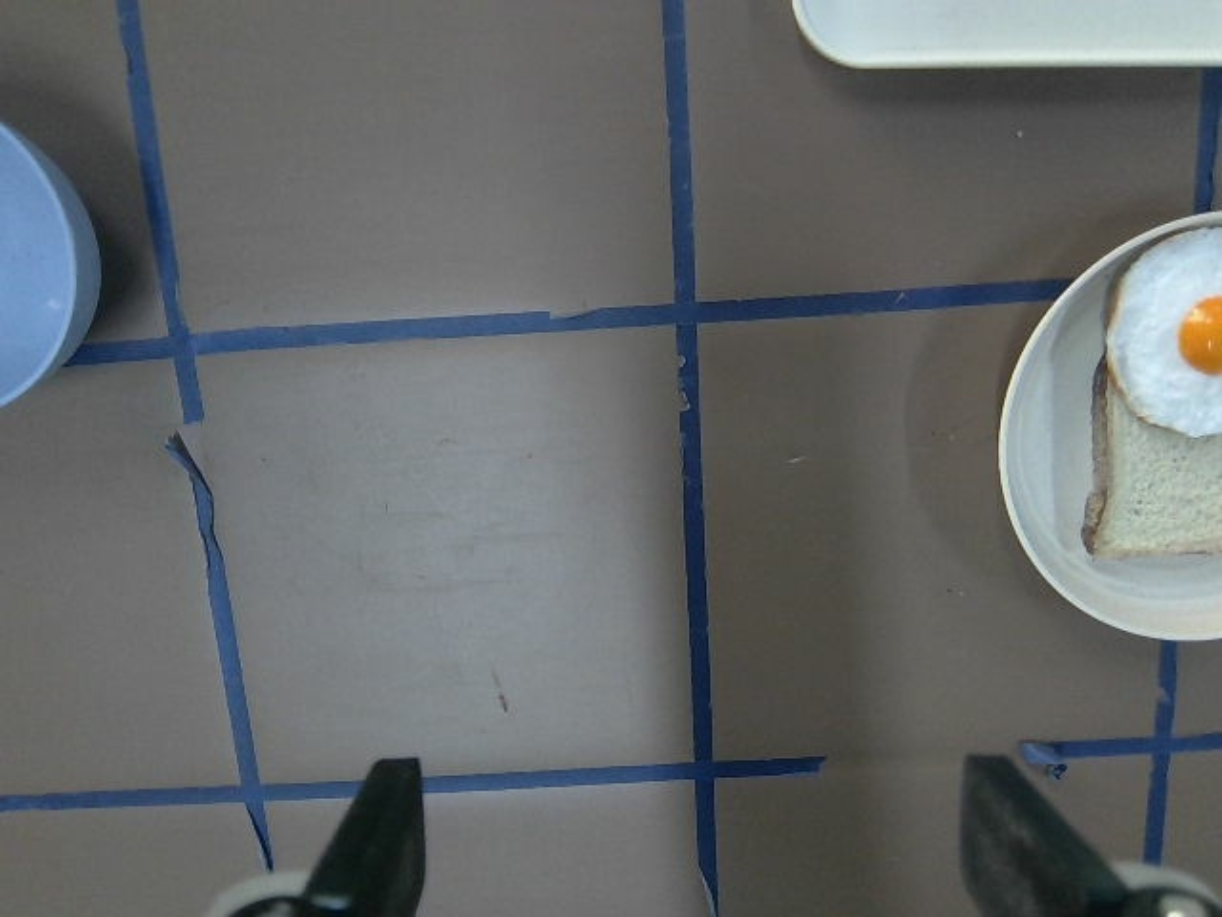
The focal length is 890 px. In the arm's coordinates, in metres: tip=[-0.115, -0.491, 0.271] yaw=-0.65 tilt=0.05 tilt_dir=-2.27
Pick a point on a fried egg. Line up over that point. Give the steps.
Fried egg: pixel (1165, 323)
Spot straight below the gripper: (646, 485)
Gap right in the image ~ 0.229 m
Gap up in the image ~ 0.074 m
Image right, in the arm's axes = (cos(yaw), sin(yaw)) = (cos(-0.65), sin(-0.65)) = (0.796, -0.605)
Image up, in the arm's axes = (-sin(yaw), cos(yaw)) = (0.605, 0.796)
Move = gap right * image right + gap up * image up = 0.229 * (0.796, -0.605) + 0.074 * (0.605, 0.796) = (0.227, -0.080) m
New position = tip + move = (-0.115, -0.491) + (0.227, -0.080) = (0.112, -0.571) m
Length of the move = sqrt(0.227**2 + (-0.080)**2) = 0.241 m
Lined up before the move (within 0.02 m)? 0.241 >= 0.02, so no
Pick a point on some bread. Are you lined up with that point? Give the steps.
Bread: pixel (1156, 497)
Spot straight below the gripper: (646, 485)
Gap right in the image ~ 0.239 m
Gap up in the image ~ -0.007 m
Image right, in the arm's axes = (cos(yaw), sin(yaw)) = (cos(-0.65), sin(-0.65)) = (0.796, -0.605)
Image up, in the arm's axes = (-sin(yaw), cos(yaw)) = (0.605, 0.796)
Move = gap right * image right + gap up * image up = 0.239 * (0.796, -0.605) + (-0.007) * (0.605, 0.796) = (0.186, -0.150) m
New position = tip + move = (-0.115, -0.491) + (0.186, -0.150) = (0.071, -0.641) m
Length of the move = sqrt(0.186**2 + (-0.150)**2) = 0.239 m
Lined up (within 0.02 m)? 0.239 >= 0.02, so no
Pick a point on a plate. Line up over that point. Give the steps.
Plate: pixel (1152, 597)
Spot straight below the gripper: (646, 485)
Gap right in the image ~ 0.248 m
Gap up in the image ~ -0.060 m
Image right, in the arm's axes = (cos(yaw), sin(yaw)) = (cos(-0.65), sin(-0.65)) = (0.796, -0.605)
Image up, in the arm's axes = (-sin(yaw), cos(yaw)) = (0.605, 0.796)
Move = gap right * image right + gap up * image up = 0.248 * (0.796, -0.605) + (-0.060) * (0.605, 0.796) = (0.161, -0.198) m
New position = tip + move = (-0.115, -0.491) + (0.161, -0.198) = (0.046, -0.689) m
Length of the move = sqrt(0.161**2 + (-0.198)**2) = 0.255 m
Lined up before the move (within 0.02 m)? 0.255 >= 0.02, so no
